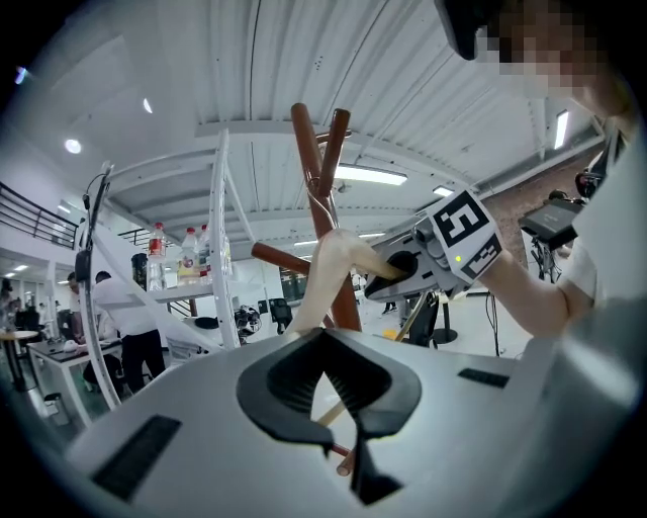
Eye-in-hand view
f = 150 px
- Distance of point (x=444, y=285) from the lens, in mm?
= 153
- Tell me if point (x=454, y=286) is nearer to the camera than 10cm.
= No.
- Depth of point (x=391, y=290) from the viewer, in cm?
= 19.6
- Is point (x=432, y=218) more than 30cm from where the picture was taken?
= No.
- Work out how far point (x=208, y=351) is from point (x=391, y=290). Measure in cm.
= 104.2
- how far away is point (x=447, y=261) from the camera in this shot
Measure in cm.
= 15.0
